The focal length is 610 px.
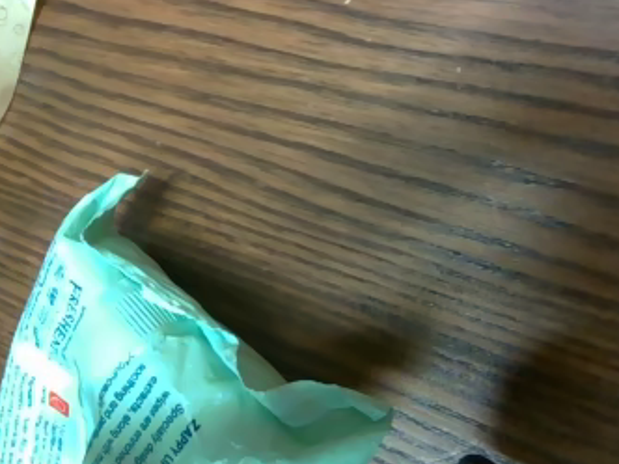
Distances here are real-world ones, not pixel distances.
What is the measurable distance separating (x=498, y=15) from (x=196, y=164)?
62 millimetres

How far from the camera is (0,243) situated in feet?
0.51

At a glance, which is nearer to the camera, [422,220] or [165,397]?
[165,397]

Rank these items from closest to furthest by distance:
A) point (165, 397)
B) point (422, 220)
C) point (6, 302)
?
point (165, 397) → point (422, 220) → point (6, 302)

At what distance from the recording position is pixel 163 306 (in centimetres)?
9.6

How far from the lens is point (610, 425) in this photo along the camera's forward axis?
10.3 cm

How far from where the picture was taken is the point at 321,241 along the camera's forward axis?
11.9cm

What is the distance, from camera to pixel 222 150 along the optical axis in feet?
0.41

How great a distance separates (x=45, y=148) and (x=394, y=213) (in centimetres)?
8.8

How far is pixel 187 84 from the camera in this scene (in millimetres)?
127

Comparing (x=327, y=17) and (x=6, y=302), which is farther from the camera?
(x=6, y=302)

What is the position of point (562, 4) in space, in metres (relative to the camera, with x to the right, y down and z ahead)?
(0.038, -0.034, 0.100)

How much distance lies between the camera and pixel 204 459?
0.09 m

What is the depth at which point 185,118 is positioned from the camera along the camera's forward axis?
12.8 centimetres

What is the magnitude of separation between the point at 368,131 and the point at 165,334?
2.04 inches

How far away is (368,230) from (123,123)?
0.200ft

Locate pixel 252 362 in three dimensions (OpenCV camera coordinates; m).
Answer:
(-0.009, 0.021, 0.094)

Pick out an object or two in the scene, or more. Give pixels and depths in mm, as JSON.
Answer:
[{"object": "mint-green packet", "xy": [166, 451], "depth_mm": 89}, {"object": "dark brown wood-grain table", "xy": [467, 151], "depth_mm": 107}]
